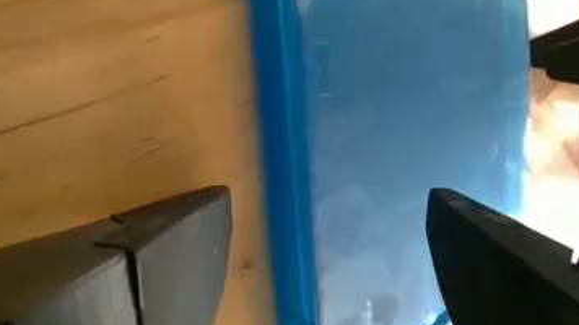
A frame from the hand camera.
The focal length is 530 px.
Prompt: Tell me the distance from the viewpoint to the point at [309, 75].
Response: ~12.1 cm

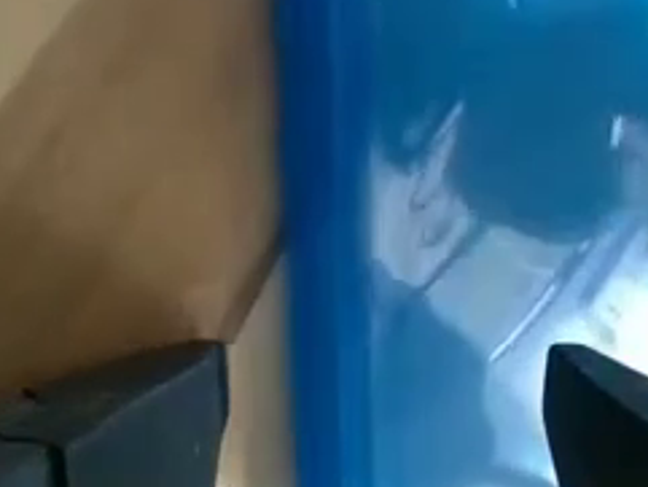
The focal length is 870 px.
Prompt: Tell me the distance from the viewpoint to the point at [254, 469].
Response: ~12.2 cm

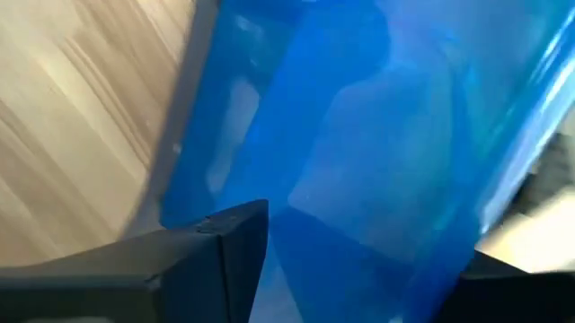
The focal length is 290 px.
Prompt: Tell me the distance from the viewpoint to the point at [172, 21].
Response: ~19.6 cm

